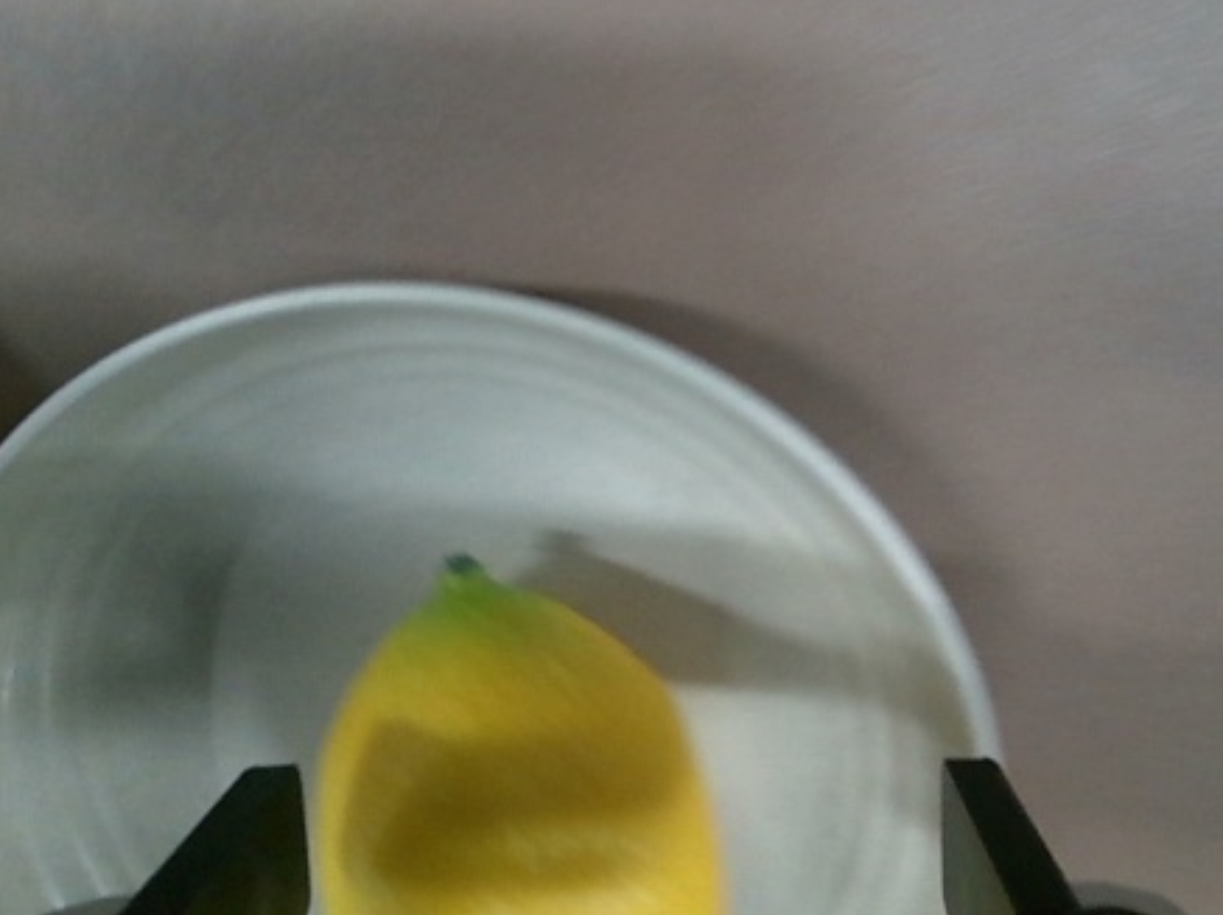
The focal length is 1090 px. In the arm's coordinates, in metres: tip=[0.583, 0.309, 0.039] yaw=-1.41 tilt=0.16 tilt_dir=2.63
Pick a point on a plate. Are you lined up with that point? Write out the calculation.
Plate: at (160, 589)
Spot straight below the gripper: (627, 776)
Offset right in the image ≈ -0.091 m
Offset up in the image ≈ 0.015 m
Image right, in the arm's axes = (cos(yaw), sin(yaw)) = (cos(-1.41), sin(-1.41)) = (0.160, -0.987)
Image up, in the arm's axes = (-sin(yaw), cos(yaw)) = (0.987, 0.160)
Move = offset right × image right + offset up × image up = -0.091 × (0.160, -0.987) + 0.015 × (0.987, 0.160) = (0.000, 0.092) m
Target = tip + move = (0.583, 0.309) + (0.000, 0.092) = (0.583, 0.401) m
Distance to move = √(0.000² + 0.092²) = 0.092 m
Lined up (within 0.02 m)? 0.092 ≥ 0.02, so no
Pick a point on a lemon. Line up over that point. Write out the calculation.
Lemon: at (519, 868)
Spot straight below the gripper: (627, 776)
Offset right in the image ≈ -0.013 m
Offset up in the image ≈ -0.004 m
Image right, in the arm's axes = (cos(yaw), sin(yaw)) = (cos(-1.41), sin(-1.41)) = (0.160, -0.987)
Image up, in the arm's axes = (-sin(yaw), cos(yaw)) = (0.987, 0.160)
Move = offset right × image right + offset up × image up = -0.013 × (0.160, -0.987) + (-0.004) × (0.987, 0.160) = (-0.006, 0.012) m
Target = tip + move = (0.583, 0.309) + (-0.006, 0.012) = (0.577, 0.321) m
Distance to move = √((-0.006)² + 0.012²) = 0.013 m
Lined up already (within 0.02 m)? 0.013 < 0.02, so yes
